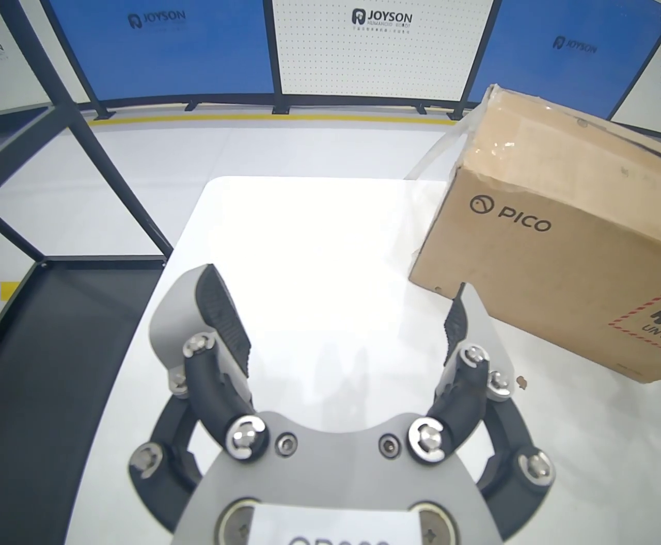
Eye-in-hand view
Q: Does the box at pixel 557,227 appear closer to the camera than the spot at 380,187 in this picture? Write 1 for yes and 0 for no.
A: 1
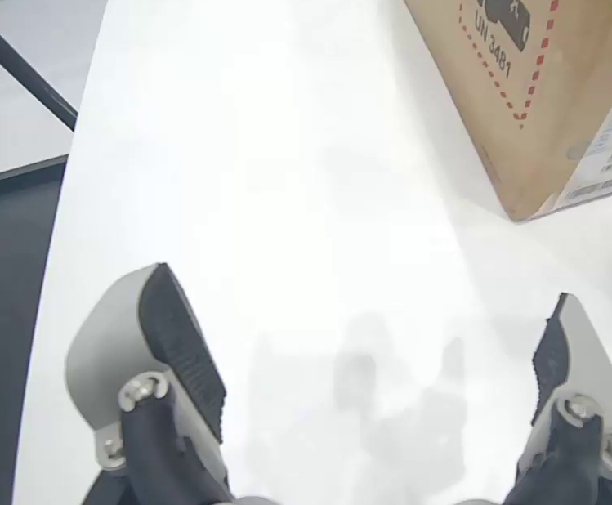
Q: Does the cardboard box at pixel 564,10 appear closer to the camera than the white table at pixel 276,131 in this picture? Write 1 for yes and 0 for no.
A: 1
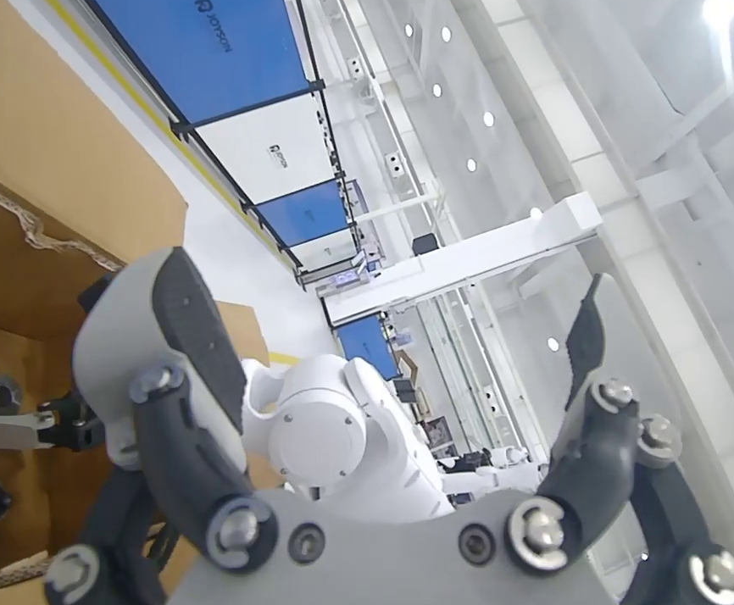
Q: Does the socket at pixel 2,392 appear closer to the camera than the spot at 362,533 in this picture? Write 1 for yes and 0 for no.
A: 0
